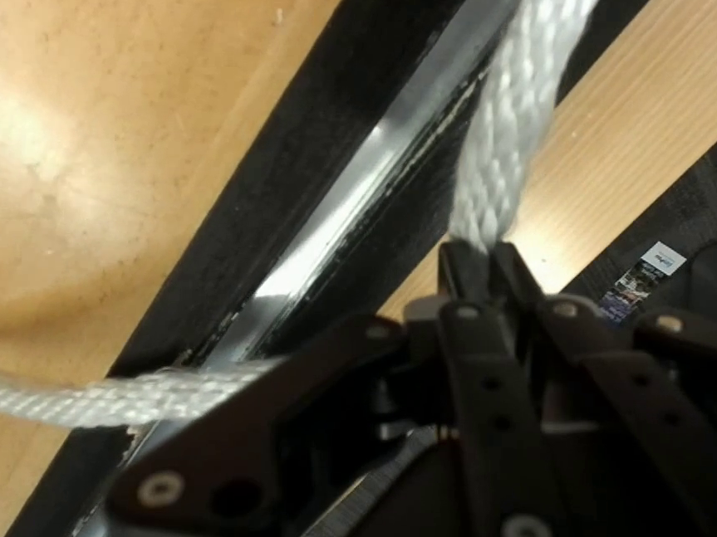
Between pixel (374, 324) and pixel (536, 116), which is nearer the lens? Answer: pixel (374, 324)
How far is pixel (303, 140) from me, looking through this camera? Answer: 7.4 in
Tell me how far into the scene pixel (704, 137) sits, measured from the camera. Answer: 9.5 in
which is nearer, pixel (612, 50) or pixel (503, 94) Answer: pixel (503, 94)
How far is it from pixel (374, 324) over to pixel (225, 311)? Answer: 4.4 in
Depth to pixel (225, 311), please. Answer: 8.7 in
Please estimate how far pixel (536, 116) lies from pixel (612, 50). Answer: 4.2 in
